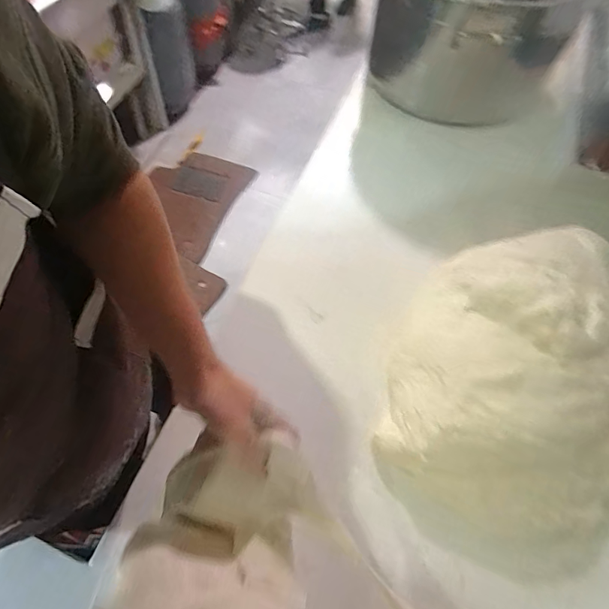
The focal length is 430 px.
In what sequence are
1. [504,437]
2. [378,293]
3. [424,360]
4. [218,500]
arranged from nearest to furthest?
1. [218,500]
2. [504,437]
3. [424,360]
4. [378,293]

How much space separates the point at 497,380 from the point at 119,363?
1.492 ft

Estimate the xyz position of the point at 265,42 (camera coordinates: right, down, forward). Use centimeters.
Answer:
(-22.9, -146.3, 247.0)

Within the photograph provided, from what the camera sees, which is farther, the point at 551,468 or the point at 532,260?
the point at 532,260

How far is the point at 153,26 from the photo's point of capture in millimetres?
1936

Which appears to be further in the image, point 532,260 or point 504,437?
point 532,260

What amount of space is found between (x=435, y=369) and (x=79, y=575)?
520 mm

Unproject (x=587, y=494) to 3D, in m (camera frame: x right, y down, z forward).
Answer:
(0.336, 0.229, 0.549)

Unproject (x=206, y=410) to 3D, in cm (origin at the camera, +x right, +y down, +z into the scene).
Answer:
(-9.3, 10.0, 39.9)

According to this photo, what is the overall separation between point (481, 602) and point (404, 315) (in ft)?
1.217

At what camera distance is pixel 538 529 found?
21.20 inches

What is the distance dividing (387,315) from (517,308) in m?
0.175

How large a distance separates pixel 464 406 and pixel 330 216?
0.443 meters

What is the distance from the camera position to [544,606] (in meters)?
0.513

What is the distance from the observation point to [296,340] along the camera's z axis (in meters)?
0.692

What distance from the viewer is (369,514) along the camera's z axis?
1.800 feet

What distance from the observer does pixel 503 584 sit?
1.695 feet

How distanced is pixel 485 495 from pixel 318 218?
539 mm

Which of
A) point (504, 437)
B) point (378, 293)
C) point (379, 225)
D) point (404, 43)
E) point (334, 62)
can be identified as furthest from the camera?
point (334, 62)

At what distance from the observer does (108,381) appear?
0.422 meters

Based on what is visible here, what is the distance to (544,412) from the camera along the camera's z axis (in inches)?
21.54

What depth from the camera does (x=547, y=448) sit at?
1.782 ft

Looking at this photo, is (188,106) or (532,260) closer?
(532,260)
